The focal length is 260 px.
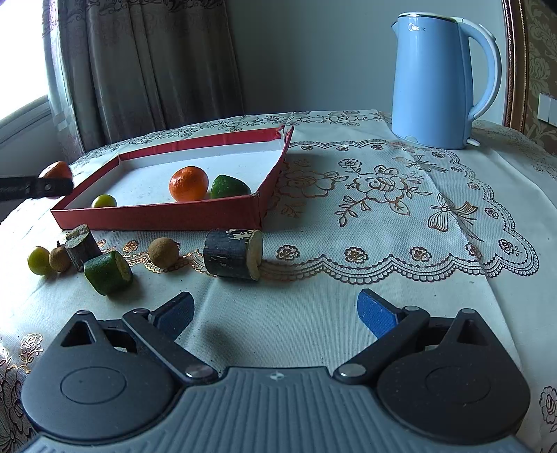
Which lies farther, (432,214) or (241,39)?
(241,39)

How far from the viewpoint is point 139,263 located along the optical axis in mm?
212

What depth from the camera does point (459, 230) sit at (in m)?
0.189

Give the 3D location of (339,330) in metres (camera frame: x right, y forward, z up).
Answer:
(0.038, 0.143, -0.058)

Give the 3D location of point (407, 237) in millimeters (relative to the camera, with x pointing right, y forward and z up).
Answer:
(109, 197, -5)

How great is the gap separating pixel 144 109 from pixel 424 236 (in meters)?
1.024

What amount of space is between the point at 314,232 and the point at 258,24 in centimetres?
124.1

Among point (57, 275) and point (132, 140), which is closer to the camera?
point (57, 275)

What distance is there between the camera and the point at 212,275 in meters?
0.190

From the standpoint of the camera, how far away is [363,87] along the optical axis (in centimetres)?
91.8

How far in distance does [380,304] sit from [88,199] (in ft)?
1.400

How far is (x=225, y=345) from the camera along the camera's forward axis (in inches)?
5.62

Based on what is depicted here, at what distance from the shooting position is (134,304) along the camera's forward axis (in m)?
0.173

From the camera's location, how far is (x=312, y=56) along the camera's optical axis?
37.12 inches

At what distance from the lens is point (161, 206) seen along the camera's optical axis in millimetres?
218

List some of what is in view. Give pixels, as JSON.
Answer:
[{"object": "lace tablecloth", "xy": [383, 216]}]

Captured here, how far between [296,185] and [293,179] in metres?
0.014

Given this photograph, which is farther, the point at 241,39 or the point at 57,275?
the point at 241,39
